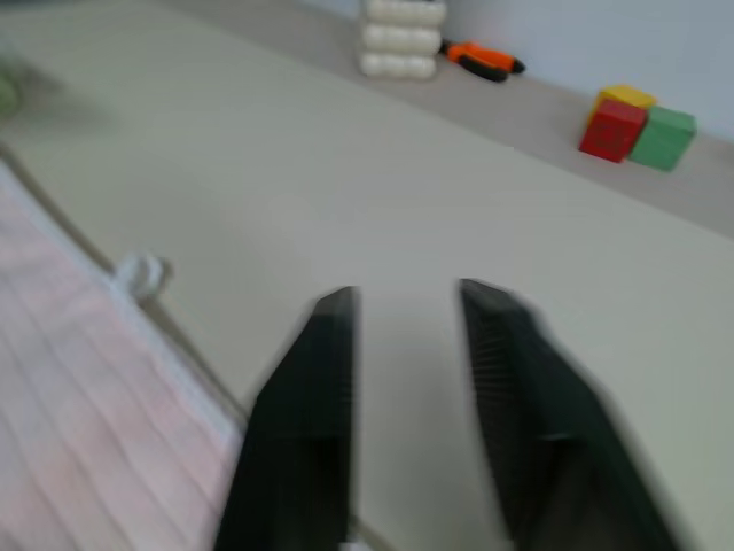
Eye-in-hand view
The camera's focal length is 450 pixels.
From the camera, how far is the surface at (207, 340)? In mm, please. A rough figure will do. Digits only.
217
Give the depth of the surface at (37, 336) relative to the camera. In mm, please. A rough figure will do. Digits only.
210
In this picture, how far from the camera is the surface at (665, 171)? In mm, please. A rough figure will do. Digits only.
399
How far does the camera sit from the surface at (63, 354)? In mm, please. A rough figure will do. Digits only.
204
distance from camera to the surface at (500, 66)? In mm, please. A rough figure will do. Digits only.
543
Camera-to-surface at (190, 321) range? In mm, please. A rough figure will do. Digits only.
225
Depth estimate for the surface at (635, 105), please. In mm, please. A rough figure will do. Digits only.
412
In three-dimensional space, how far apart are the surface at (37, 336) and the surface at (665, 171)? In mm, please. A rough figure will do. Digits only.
478
